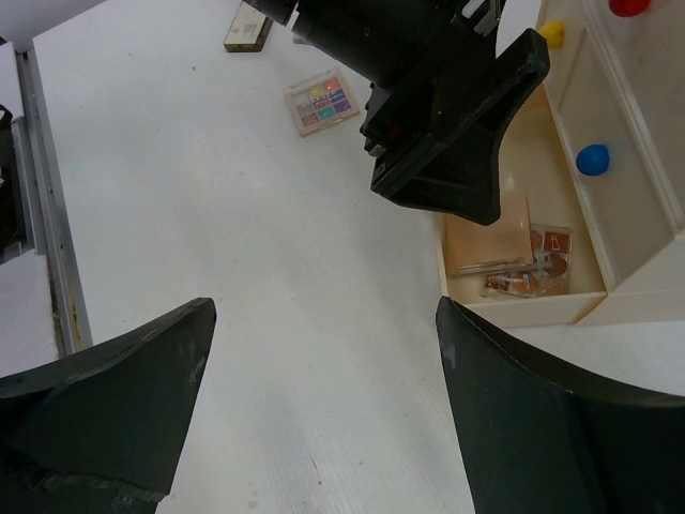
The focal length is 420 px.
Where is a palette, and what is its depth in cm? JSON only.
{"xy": [323, 102], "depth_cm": 47.8}
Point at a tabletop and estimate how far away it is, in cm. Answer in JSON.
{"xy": [214, 269], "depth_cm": 41.6}
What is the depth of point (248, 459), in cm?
33.6
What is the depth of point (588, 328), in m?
0.329
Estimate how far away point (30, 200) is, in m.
0.507
